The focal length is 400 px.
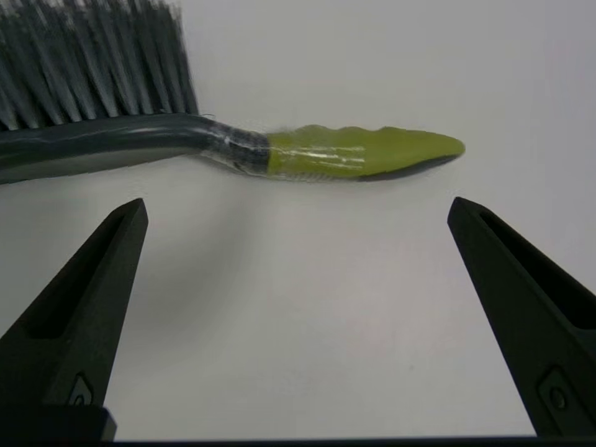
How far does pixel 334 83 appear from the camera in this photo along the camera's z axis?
9.40 inches

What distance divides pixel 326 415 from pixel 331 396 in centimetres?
1.1

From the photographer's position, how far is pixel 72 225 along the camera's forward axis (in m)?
0.204

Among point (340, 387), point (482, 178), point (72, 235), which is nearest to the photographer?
point (72, 235)

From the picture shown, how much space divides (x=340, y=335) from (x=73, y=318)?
17.2cm

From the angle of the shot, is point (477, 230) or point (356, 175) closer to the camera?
point (477, 230)

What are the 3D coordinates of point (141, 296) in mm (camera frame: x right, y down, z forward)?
(-84, 39, 207)

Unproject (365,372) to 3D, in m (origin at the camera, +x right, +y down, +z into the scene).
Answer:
(0.038, 0.084, 0.227)

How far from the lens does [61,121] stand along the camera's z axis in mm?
164

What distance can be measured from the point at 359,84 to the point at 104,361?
0.684 ft

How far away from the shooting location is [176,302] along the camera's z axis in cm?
21.1

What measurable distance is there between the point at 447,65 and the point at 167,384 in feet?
0.814

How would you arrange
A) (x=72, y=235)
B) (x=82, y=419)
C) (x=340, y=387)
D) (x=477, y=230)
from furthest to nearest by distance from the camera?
(x=340, y=387) > (x=72, y=235) > (x=477, y=230) > (x=82, y=419)

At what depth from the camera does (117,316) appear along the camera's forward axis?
9.4 cm

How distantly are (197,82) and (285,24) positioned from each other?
64 millimetres

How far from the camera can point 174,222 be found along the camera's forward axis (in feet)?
0.703

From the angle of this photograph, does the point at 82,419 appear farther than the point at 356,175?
No

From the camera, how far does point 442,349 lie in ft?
0.776

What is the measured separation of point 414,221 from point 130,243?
0.581ft

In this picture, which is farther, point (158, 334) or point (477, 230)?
point (158, 334)

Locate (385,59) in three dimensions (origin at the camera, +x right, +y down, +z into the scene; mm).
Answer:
(52, -99, 246)

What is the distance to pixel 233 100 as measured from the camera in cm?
22.6

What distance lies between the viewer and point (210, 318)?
0.213 m
